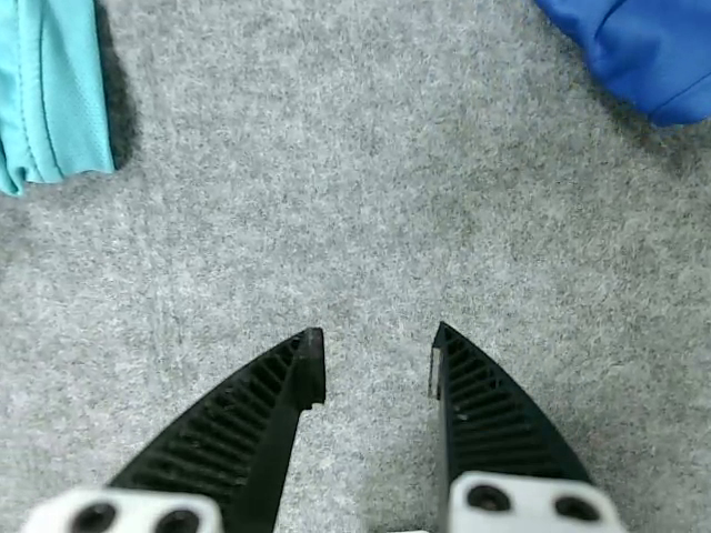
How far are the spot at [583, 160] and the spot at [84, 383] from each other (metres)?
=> My estimate is 0.220 metres.
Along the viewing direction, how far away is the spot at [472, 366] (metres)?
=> Approximately 0.109 metres.
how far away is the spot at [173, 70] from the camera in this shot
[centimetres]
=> It's roughly 19.2 centimetres from the lens.
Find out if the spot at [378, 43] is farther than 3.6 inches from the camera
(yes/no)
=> yes
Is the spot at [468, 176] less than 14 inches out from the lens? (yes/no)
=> yes
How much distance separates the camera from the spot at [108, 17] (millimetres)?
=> Somewhere near 190 millimetres.
